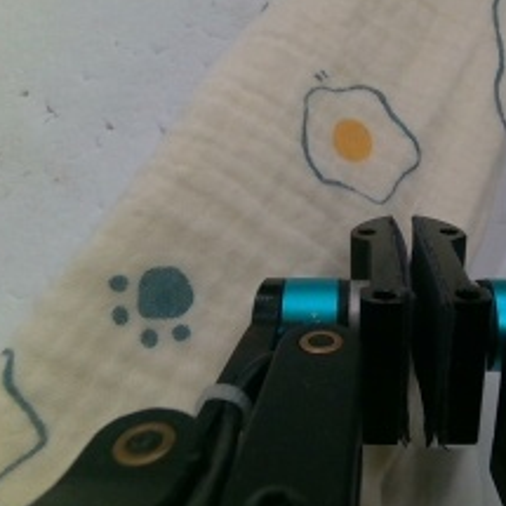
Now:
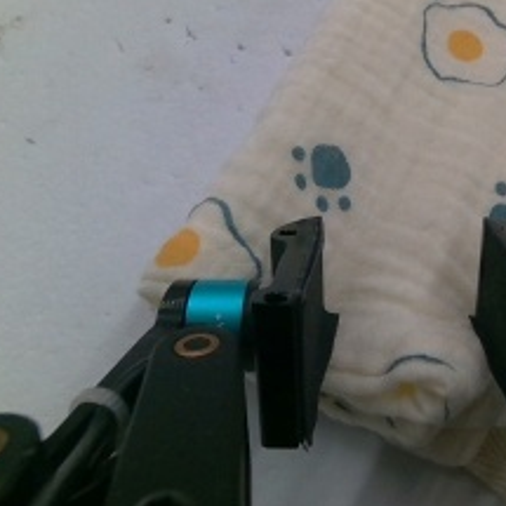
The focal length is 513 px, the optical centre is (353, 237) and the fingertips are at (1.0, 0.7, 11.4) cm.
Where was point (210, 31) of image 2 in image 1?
[75, 107]
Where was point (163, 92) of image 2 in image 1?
[10, 187]
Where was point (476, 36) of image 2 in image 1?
[366, 129]
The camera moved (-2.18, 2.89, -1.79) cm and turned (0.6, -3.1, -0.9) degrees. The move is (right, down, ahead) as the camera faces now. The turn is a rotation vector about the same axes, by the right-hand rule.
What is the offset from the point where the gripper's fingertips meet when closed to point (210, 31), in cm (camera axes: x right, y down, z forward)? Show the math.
In image 1: (75, 107)
Lens distortion: small
Corrected for the turn = (75, 107) rotated by (-0.6, 3.1, 0.9) degrees = (113, 112)
Parallax in x = 113 - 210 = -97 px
Pixels from centre = 113 - 353 = -240 px
Depth = (focal length · move right - pixels from centre · move ahead) / parallax = (513 · (-2.18) - (-240) · (-1.79)) / (-97) = (-1118.34 - 429.6) / (-97) = -1547.94 / (-97) = 16.0 cm
Right of the camera = (x - centre x) · depth / focal length = (210 - 353) · 16.0 / 513 = -4.5 cm
Down from the camera = (y - centre y) · depth / focal length = (31 - 237) · 16.0 / 513 = -6.4 cm
From the fingertips = (right, down, depth) - fingertips = (-4.5, -6.4, 16.0) - (1.0, 0.7, 11.4) = (-5.5, -7.1, 4.6) cm
Between the fingers? no
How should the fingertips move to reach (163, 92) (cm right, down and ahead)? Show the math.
In image 1: (10, 187)
Lens distortion: small
Corrected for the turn = (10, 187) rotated by (-0.6, 3.1, 0.9) degrees = (50, 189)
Parallax in x = 50 - 163 = -113 px
Pixels from centre = 50 - 353 = -303 px
Depth = (focal length · move right - pixels from centre · move ahead) / parallax = (513 · (-2.18) - (-303) · (-1.79)) / (-113) = (-1118.34 - 542.37) / (-113) = -1660.71 / (-113) = 14.7 cm
Right of the camera = (x - centre x) · depth / focal length = (163 - 353) · 14.7 / 513 = -5.4 cm
Down from the camera = (y - centre y) · depth / focal length = (92 - 237) · 14.7 / 513 = -4.2 cm
From the fingertips = (right, down, depth) - fingertips = (-5.4, -4.2, 14.7) - (1.0, 0.7, 11.4) = (-6.4, -4.9, 3.3) cm
Between the fingers? no
